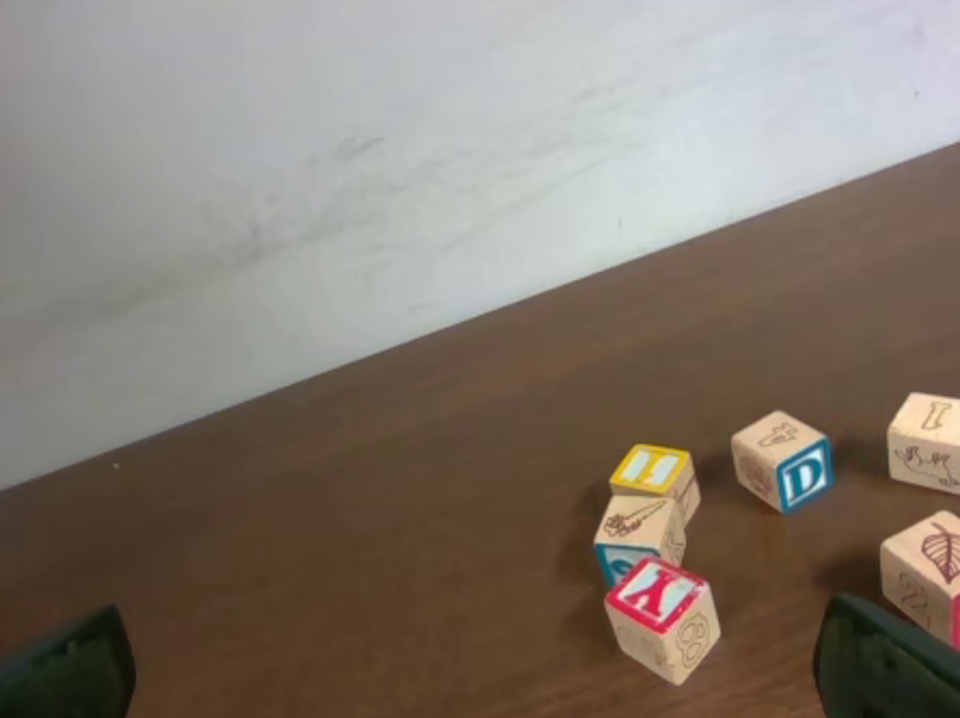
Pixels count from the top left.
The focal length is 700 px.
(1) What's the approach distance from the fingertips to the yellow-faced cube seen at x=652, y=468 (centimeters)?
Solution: 21.1 cm or so.
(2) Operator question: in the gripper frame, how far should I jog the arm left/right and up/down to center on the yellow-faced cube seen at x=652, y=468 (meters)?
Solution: The gripper should go 0.082 m to the right and 0.108 m down.
